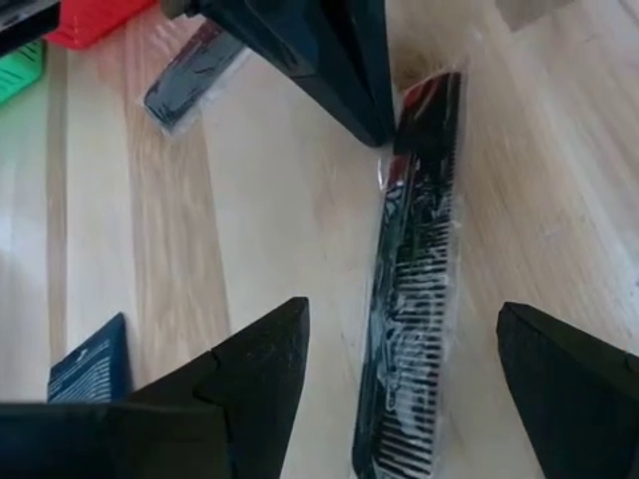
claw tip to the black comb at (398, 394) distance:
3 centimetres
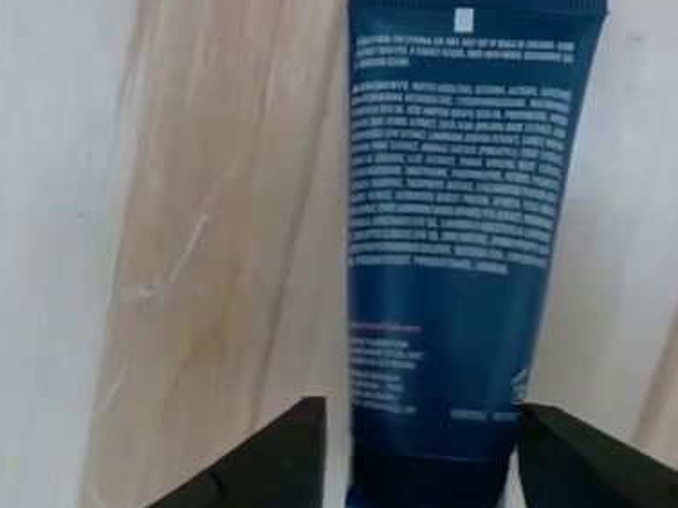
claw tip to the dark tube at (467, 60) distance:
6 centimetres
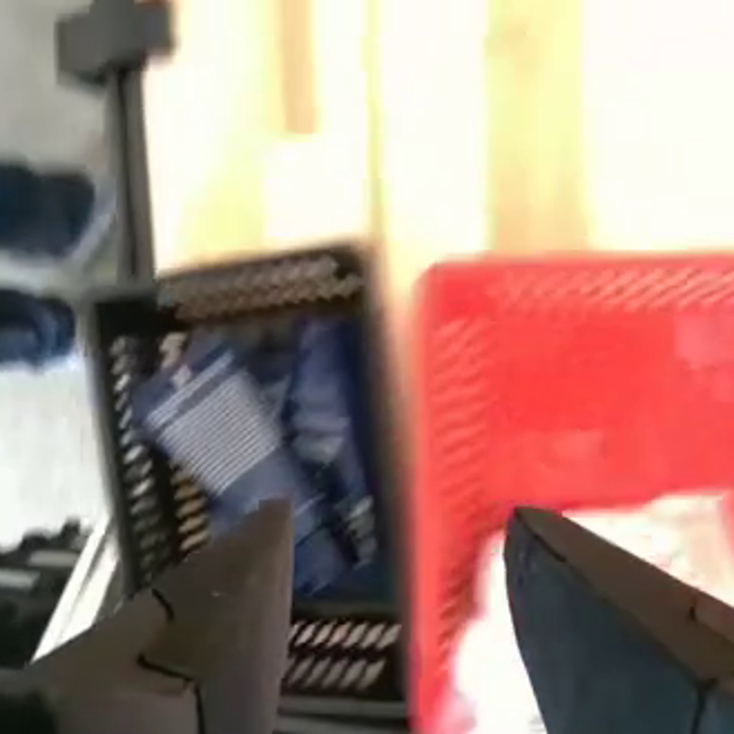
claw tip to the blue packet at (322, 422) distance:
16 centimetres
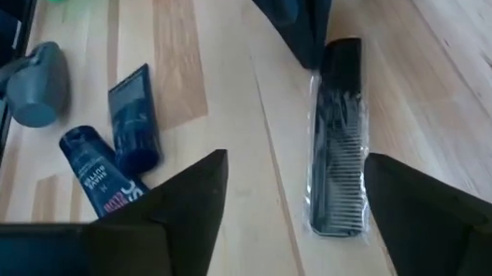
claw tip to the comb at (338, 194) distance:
8 centimetres
